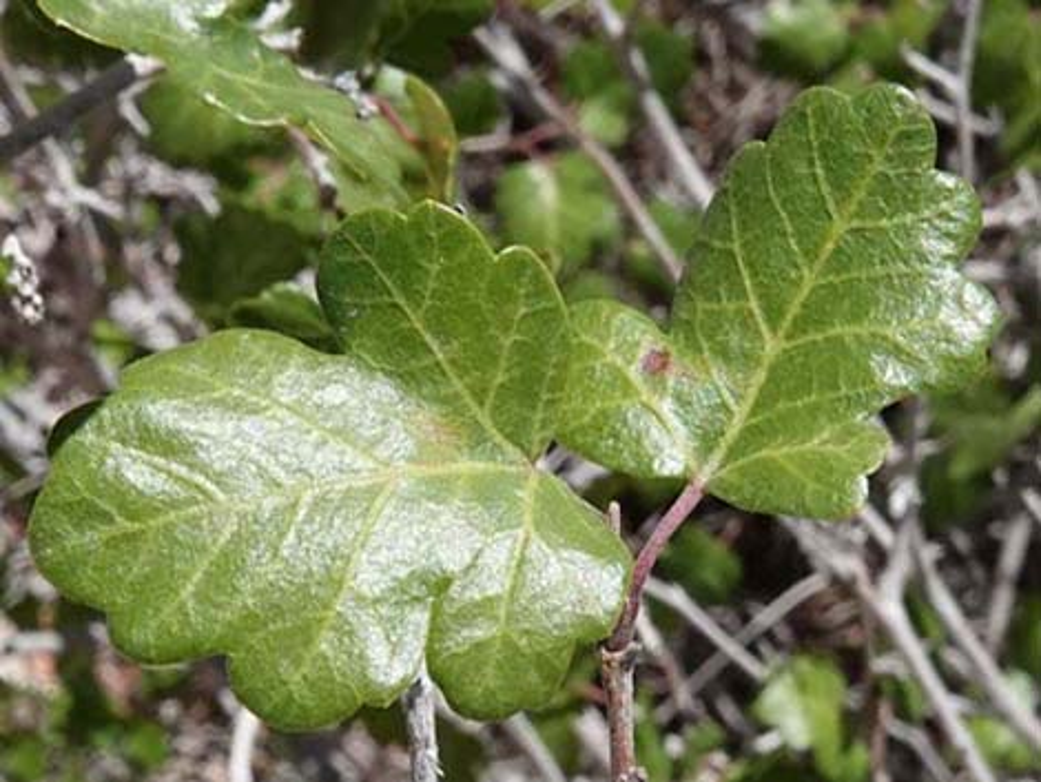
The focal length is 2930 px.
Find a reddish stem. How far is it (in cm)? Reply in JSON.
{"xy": [650, 561], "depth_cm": 17.1}
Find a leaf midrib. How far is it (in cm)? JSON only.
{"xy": [291, 497], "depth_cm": 16.8}
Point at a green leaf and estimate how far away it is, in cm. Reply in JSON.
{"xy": [348, 492], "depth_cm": 17.0}
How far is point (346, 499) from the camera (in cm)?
16.9
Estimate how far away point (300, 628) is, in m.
0.166
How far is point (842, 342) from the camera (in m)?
0.176
